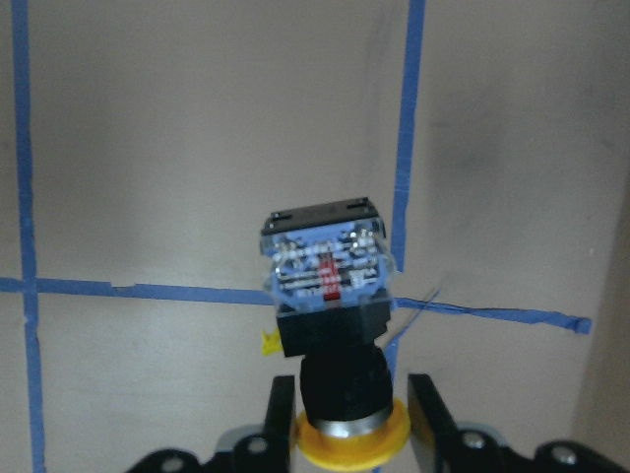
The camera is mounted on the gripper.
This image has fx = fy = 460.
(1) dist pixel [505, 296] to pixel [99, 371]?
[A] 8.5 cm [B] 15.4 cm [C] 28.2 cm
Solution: C
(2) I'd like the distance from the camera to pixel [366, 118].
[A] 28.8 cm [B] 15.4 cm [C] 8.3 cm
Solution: A
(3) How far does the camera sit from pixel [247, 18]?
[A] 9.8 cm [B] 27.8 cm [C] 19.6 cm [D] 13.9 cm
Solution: B
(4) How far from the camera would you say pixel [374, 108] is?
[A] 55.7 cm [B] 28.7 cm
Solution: B
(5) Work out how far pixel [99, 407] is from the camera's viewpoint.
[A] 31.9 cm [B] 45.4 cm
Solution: A
